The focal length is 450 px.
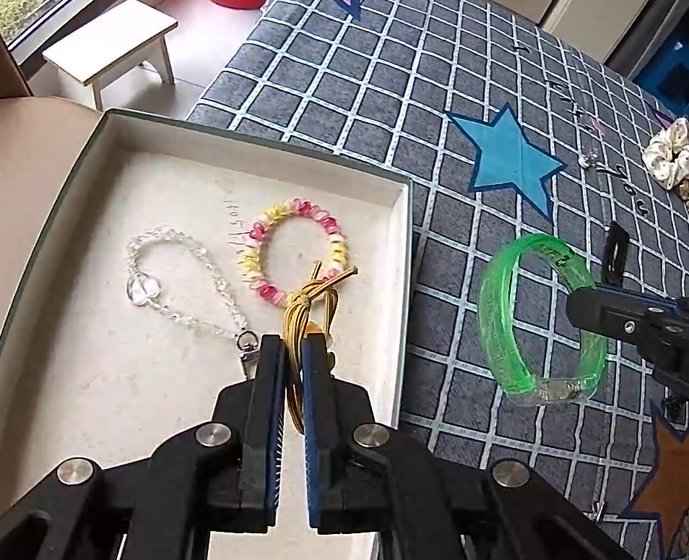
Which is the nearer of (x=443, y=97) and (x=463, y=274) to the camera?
(x=463, y=274)

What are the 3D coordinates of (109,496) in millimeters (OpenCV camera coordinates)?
(-40, 40, 65)

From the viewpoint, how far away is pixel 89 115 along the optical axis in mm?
419

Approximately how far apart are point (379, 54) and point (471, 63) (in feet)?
0.361

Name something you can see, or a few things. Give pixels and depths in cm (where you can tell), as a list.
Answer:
- pink-and-yellow bead bracelet [297,252]
- gold wire bangle [308,310]
- open tray [402,259]: 26.9 cm

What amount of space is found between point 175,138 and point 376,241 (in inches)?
5.96

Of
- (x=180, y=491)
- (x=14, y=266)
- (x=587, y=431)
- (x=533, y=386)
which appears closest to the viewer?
(x=180, y=491)

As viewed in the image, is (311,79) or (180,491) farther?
(311,79)

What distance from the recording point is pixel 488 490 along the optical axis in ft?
0.232

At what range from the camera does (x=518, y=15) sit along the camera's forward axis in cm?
147.3

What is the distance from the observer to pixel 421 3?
45.5 cm

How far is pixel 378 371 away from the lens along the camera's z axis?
0.853 feet

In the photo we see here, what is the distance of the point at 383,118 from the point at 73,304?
0.900ft

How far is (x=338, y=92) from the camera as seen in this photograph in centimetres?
35.1

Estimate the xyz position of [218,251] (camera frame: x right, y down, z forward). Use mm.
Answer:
(-77, -17, 264)

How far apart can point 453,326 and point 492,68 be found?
30.5 cm

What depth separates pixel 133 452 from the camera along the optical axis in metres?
0.206

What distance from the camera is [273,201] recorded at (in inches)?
11.34
